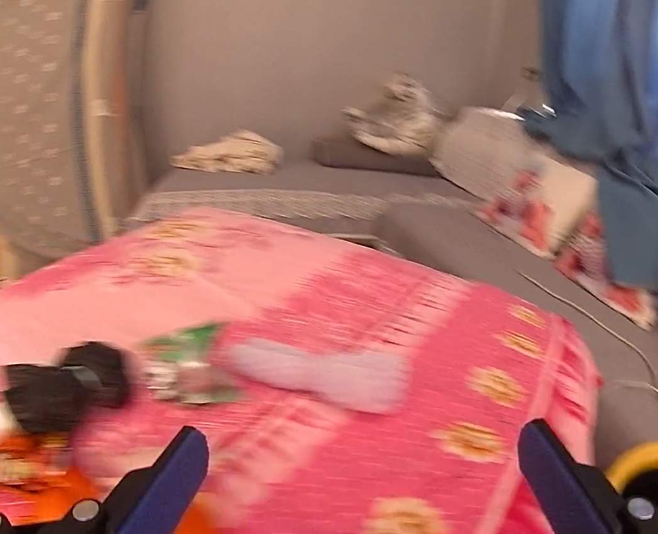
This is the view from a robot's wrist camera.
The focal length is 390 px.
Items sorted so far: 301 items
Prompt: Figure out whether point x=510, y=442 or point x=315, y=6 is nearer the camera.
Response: Point x=510, y=442.

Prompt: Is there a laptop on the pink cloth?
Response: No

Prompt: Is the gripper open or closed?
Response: Open

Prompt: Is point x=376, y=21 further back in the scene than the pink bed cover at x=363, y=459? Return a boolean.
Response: True

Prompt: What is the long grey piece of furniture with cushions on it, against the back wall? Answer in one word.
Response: Sofa

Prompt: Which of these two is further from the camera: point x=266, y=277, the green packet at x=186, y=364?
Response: Point x=266, y=277.

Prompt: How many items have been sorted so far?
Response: 301 items

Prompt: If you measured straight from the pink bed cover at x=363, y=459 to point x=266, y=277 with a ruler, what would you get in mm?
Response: 308 mm.

